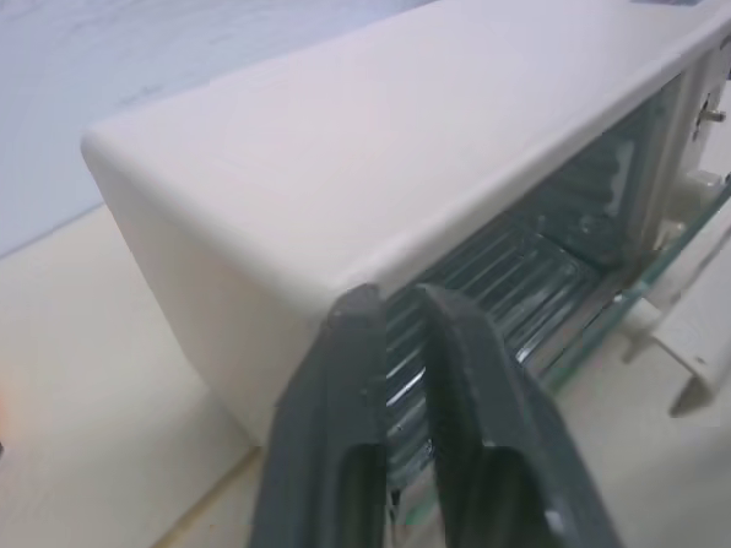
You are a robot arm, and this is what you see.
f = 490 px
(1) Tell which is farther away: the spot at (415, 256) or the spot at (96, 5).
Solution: The spot at (96, 5)
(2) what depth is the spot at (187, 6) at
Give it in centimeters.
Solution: About 47.1 cm
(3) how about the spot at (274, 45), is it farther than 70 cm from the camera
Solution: No
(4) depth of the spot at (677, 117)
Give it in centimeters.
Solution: About 24.3 cm
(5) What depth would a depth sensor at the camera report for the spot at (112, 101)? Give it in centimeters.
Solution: About 45.7 cm
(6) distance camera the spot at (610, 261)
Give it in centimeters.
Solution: About 31.8 cm
